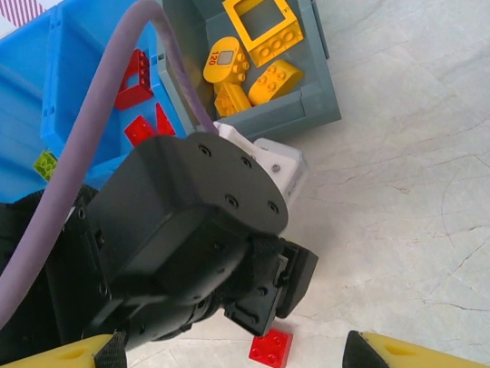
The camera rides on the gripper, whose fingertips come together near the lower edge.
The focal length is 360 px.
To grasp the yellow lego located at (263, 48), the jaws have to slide right.
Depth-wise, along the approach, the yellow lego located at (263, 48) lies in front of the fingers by 39.7 cm.
